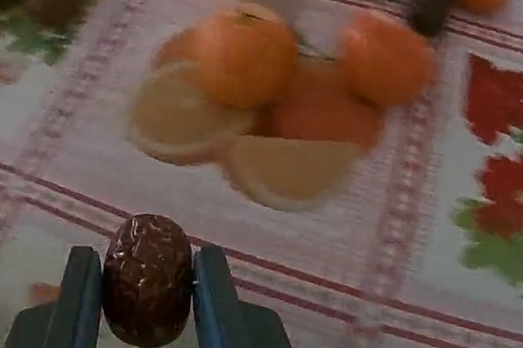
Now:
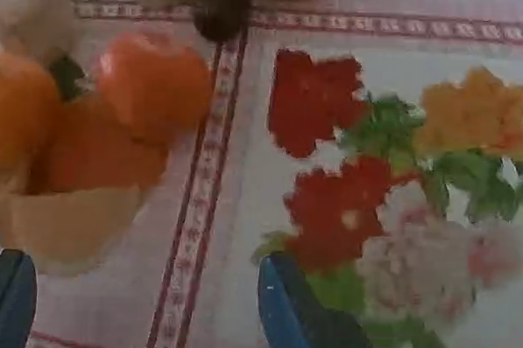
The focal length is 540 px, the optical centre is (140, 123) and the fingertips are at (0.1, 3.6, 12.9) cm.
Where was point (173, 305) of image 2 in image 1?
[389, 248]
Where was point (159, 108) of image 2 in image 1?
[399, 82]
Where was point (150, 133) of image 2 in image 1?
[383, 101]
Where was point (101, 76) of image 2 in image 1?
[349, 43]
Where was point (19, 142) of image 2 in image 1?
[263, 87]
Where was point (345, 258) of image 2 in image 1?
[519, 229]
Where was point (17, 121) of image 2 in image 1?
[267, 67]
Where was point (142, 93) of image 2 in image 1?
[393, 65]
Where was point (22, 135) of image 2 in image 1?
[267, 82]
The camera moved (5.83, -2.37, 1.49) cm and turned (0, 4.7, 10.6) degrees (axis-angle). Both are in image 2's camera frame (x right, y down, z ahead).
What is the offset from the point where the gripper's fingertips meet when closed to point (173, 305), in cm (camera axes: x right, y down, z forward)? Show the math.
In image 1: (389, 248)
Lens distortion: too large to triangulate
Estimated depth ≈ 13.6 cm
Right of the camera ≈ 0.9 cm
Down from the camera ≈ 4.8 cm
From the fingertips = (right, down, depth) - fingertips = (0.9, 4.8, 13.6) - (0.1, 3.6, 12.9) = (0.8, 1.2, 0.7) cm
Between the fingers? maybe
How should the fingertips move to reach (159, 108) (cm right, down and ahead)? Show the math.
In image 1: (399, 82)
Lens distortion: too large to triangulate
Estimated depth ≈ 14.6 cm
Right of the camera = (x - centre x) × depth / focal length = (159 - 140) × 14.6 / 540 = 0.5 cm
Down from the camera = (y - centre y) × depth / focal length = (108 - 123) × 14.6 / 540 = -0.4 cm
From the fingertips = (right, down, depth) - fingertips = (0.5, -0.4, 14.6) - (0.1, 3.6, 12.9) = (0.4, -4.0, 1.7) cm
Between the fingers? no
